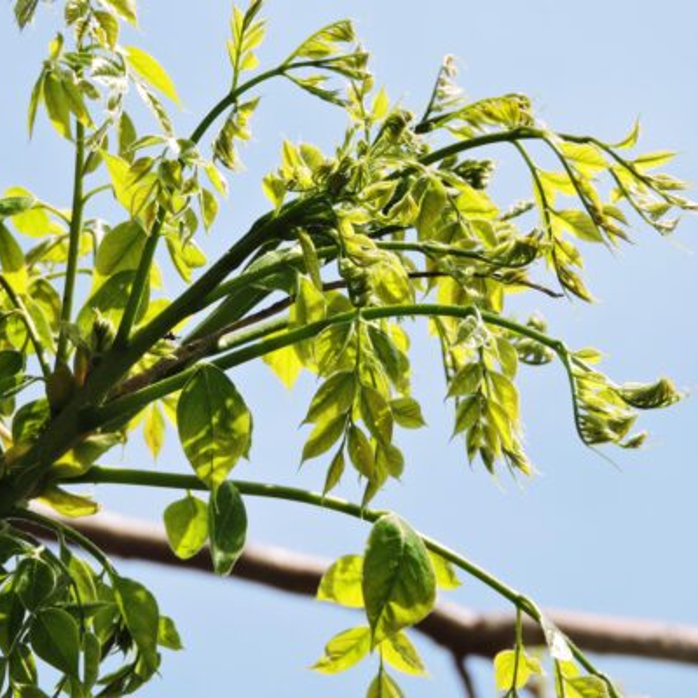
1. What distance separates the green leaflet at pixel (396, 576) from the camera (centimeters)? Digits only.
72.8
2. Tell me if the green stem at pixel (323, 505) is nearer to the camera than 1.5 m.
Yep.
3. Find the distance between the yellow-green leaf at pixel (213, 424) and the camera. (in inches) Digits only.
28.8
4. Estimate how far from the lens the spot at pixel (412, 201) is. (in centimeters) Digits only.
76.6
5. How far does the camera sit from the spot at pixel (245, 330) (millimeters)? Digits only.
808
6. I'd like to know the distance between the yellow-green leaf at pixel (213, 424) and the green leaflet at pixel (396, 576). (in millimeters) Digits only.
80
